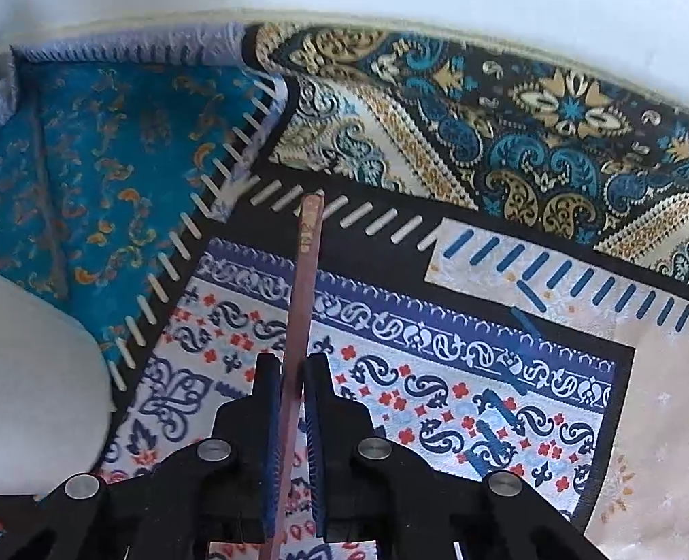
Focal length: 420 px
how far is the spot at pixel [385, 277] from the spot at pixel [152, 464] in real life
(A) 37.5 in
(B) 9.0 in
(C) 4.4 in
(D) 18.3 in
C
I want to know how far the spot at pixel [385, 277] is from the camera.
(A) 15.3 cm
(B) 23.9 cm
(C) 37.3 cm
A
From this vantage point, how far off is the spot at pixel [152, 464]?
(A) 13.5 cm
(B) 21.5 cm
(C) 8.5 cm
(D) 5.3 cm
A
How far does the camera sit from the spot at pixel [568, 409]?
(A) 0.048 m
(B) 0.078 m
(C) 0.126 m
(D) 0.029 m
C
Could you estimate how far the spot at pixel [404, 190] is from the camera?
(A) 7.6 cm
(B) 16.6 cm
B
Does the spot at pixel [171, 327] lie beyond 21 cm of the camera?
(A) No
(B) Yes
A
